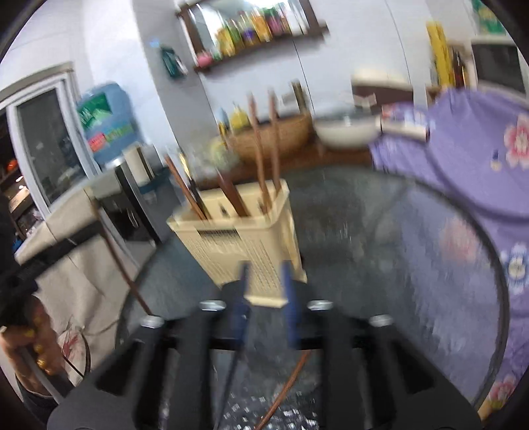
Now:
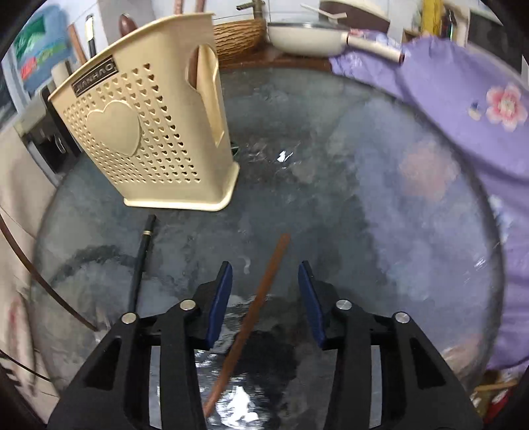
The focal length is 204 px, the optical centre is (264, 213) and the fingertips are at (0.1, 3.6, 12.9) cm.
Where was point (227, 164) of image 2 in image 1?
[299, 272]
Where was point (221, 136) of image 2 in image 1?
[296, 260]
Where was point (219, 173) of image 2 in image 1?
[295, 281]
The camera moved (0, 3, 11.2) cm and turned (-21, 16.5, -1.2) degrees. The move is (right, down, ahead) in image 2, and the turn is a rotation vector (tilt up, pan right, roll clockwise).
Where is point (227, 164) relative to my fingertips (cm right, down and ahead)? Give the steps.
Match in image 1: (299, 272)
Lens distortion: too large to triangulate
Depth by eye: about 17.7 cm
Right of the camera: about -3.3 cm
Down from the camera: about -4.4 cm
Offset = (right, down, depth) - fingertips = (-3.3, -4.4, 17.7) - (0.1, 3.6, 12.9) = (-3.4, -8.0, 4.8) cm
If I closed now, would that point be between the fingertips? no
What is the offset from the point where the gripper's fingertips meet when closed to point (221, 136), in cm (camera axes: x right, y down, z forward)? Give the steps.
Match in image 1: (296, 260)
Lens distortion: too large to triangulate
Depth by eye: about 15.1 cm
Right of the camera: about -3.4 cm
Down from the camera: about -6.1 cm
Offset = (right, down, depth) - fingertips = (-3.4, -6.1, 15.1) - (0.1, 3.6, 12.9) = (-3.5, -9.7, 2.2) cm
If I closed now, would that point be between the fingertips? no
